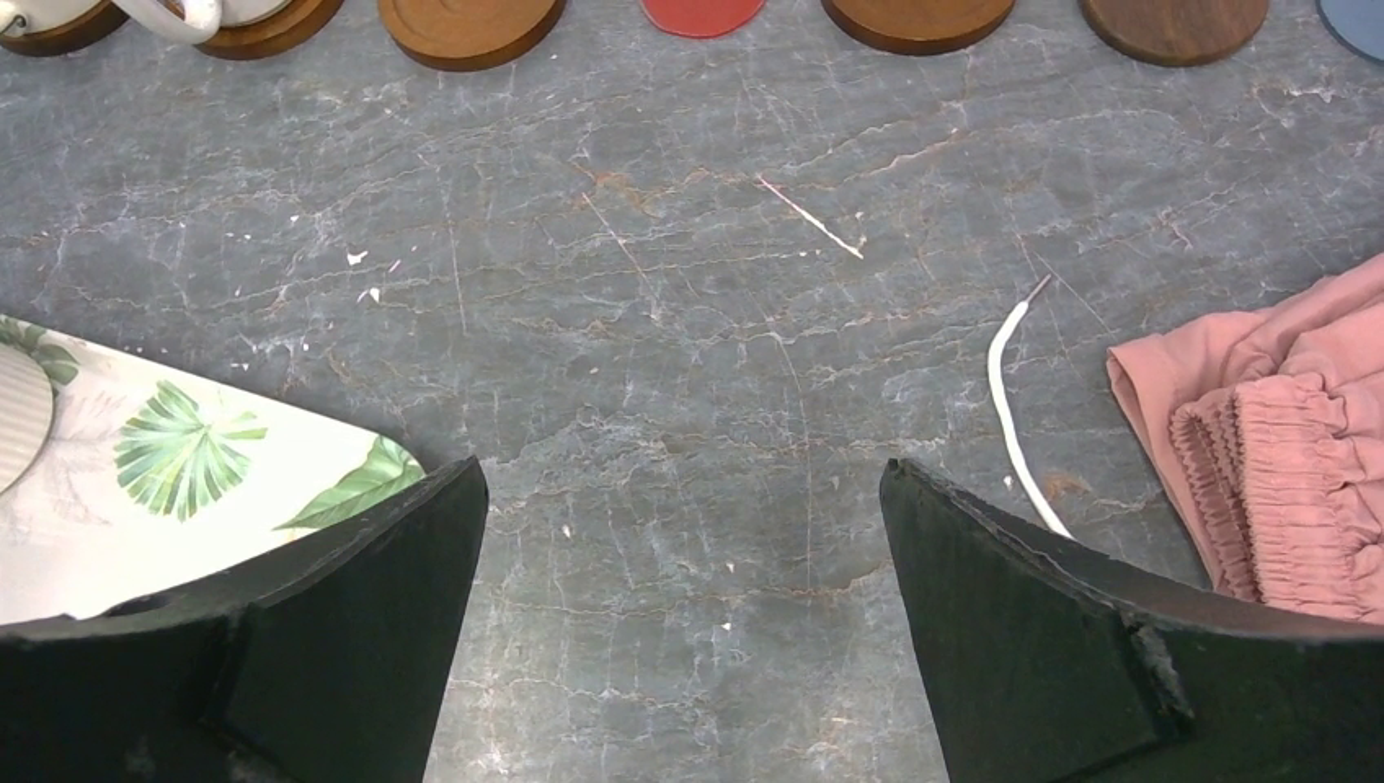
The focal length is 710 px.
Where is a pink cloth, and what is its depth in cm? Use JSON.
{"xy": [1247, 390], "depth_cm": 25.4}
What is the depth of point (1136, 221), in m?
0.33
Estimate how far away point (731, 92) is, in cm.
37.4
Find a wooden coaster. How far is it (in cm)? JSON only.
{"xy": [1174, 33], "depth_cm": 35.5}
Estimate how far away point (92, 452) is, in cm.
33.3
